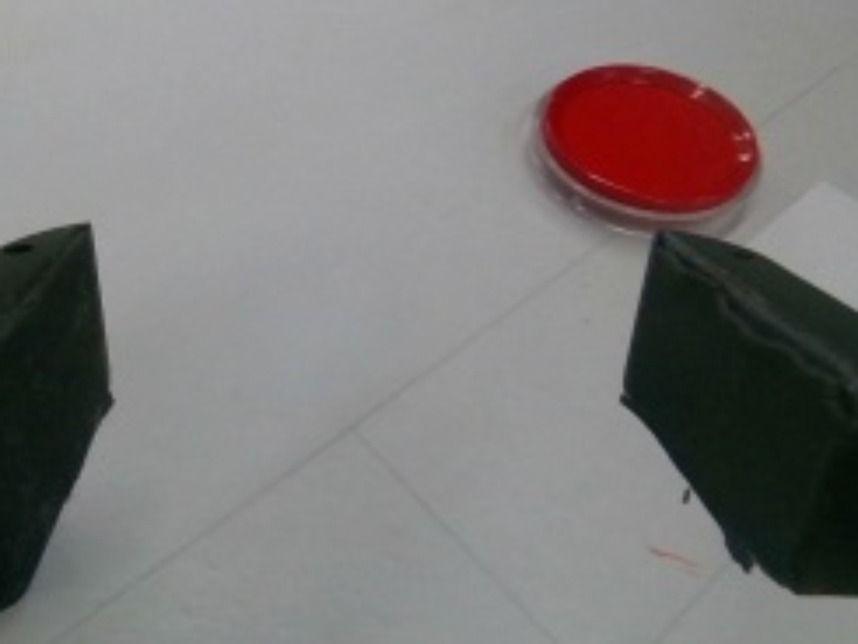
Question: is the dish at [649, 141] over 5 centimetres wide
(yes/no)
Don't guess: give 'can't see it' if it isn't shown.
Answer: yes

